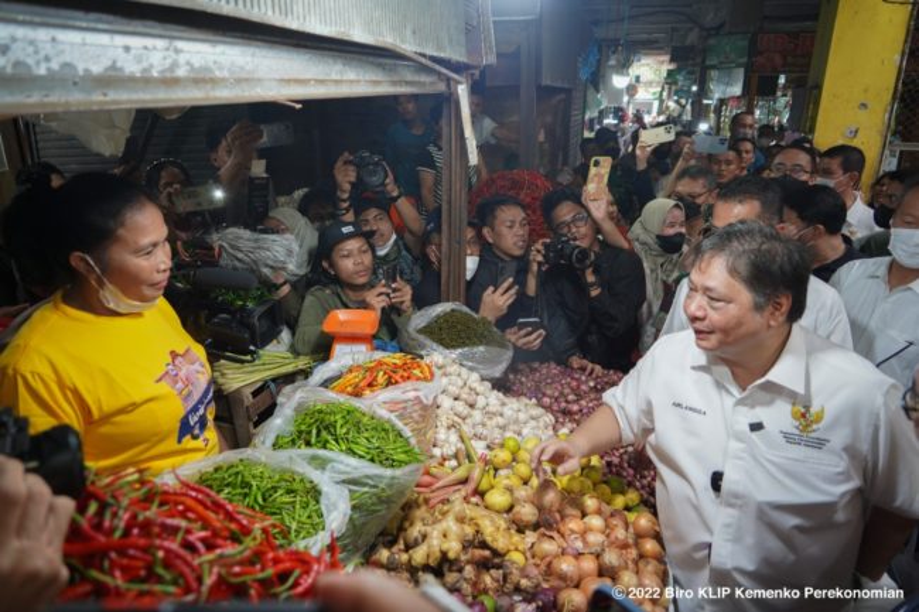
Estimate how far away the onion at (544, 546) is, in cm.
228.1
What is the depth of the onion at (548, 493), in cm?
251.0
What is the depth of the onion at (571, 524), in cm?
241.0
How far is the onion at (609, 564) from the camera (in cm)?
226.2
